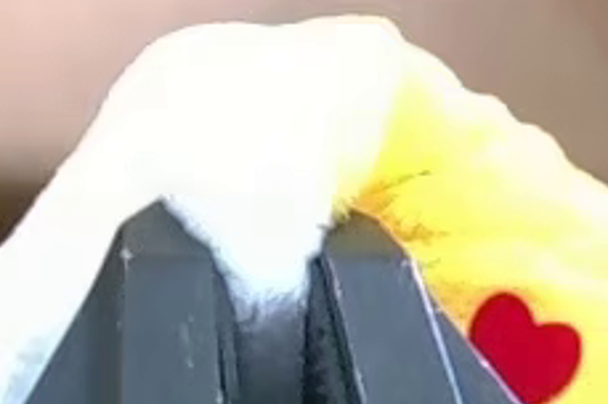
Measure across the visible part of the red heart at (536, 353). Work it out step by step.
Real size: about 1.2 cm
Endpoints: (484, 301), (567, 384)
Apparent size = sqrt((567 - 484)^2 + (384 - 301)^2) = 117 px
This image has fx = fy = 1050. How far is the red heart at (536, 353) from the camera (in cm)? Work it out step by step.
Distance = focal length * real size / apparent size = 1050 * 1.2 / 117 = 10.8 cm
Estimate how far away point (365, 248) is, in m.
0.079
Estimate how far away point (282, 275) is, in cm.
7.7
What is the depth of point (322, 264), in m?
0.076
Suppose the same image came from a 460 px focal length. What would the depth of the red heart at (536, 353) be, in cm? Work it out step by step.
Distance = focal length * real size / apparent size = 460 * 1.2 / 117 = 4.7 cm
